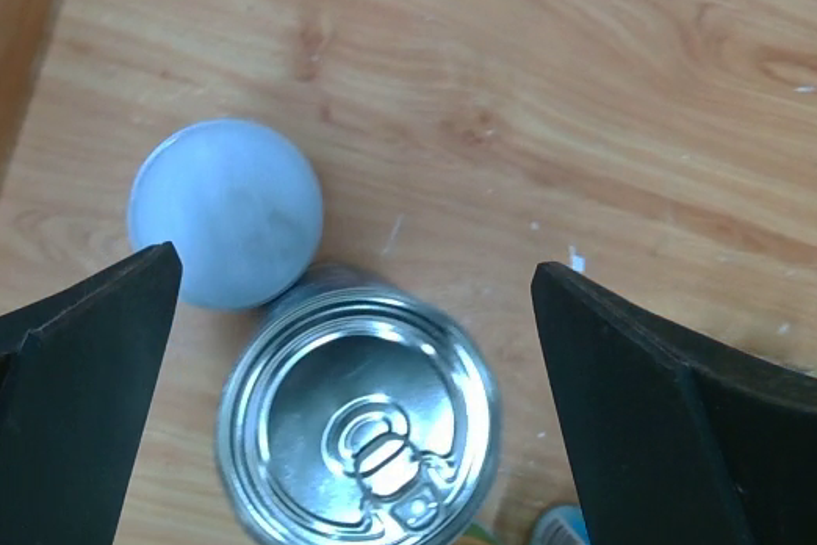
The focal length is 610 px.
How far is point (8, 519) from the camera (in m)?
0.080
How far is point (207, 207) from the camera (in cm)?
21.4
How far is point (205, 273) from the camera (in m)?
0.213
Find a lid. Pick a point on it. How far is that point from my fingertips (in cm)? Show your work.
Where the fingertips would meet: at (354, 271), depth: about 14.9 cm
Lid: at (359, 436), depth: about 17.9 cm
Forward = object depth - fingertip depth = 17.9 - 14.9 = 3.0 cm
Right of the fingertips: about 0.1 cm
Down from the fingertips: about 5.2 cm
Straight-line distance = sqrt(forward^2 + right^2 + down^2) = sqrt(3.0^2 + 0.1^2 + 5.2^2) = 6.0 cm
